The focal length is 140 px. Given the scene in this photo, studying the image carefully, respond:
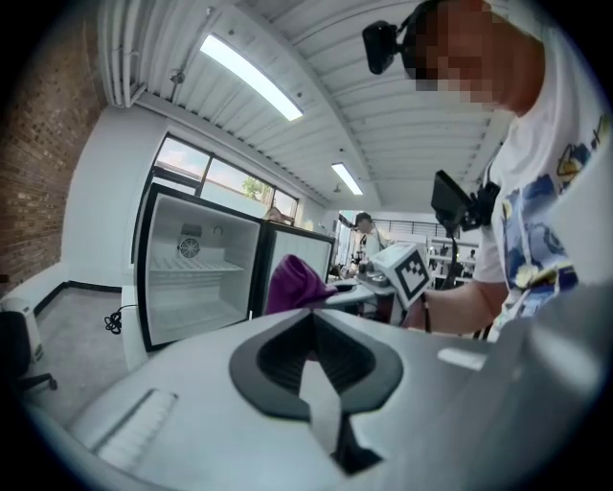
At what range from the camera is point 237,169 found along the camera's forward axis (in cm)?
276.2

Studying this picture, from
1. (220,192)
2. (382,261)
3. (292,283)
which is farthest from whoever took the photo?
(220,192)

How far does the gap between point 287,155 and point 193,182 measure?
187.7 cm

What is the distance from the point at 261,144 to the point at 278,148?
1.050ft

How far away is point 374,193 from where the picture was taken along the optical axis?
3.36 metres

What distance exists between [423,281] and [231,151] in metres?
3.23

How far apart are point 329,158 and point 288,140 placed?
85.5cm

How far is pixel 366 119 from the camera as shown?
1448 mm

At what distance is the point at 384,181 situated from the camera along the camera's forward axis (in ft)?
9.09

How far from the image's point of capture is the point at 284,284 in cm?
16.9

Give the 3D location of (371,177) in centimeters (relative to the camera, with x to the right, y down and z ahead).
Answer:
(131.2, -138.7, 276.5)

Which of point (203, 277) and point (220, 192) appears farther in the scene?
point (220, 192)

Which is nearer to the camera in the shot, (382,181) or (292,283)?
(292,283)

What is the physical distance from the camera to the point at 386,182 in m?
2.81

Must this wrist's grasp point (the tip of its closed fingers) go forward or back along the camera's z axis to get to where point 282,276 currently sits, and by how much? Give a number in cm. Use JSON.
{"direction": "forward", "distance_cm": 6.0}

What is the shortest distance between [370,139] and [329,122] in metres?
0.66

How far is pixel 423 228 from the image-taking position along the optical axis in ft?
11.57

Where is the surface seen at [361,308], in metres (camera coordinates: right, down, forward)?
(0.070, 0.088, 0.178)

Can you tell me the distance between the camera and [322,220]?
4745mm

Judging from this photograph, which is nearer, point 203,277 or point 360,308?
point 360,308

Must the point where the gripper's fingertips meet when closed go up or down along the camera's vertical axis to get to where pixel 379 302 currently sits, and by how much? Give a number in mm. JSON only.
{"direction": "down", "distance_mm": 27}

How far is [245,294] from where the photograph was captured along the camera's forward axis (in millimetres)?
534

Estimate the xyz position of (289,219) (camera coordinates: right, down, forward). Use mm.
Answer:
(-568, -697, 4101)

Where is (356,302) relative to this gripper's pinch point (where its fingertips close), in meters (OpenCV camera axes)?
(0.055, 0.026, 0.068)

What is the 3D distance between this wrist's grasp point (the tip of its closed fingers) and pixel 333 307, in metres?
0.07

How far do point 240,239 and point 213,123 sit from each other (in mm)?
2671

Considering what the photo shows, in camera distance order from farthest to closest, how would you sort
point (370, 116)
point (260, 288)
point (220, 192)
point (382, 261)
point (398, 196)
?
point (398, 196) → point (220, 192) → point (370, 116) → point (260, 288) → point (382, 261)
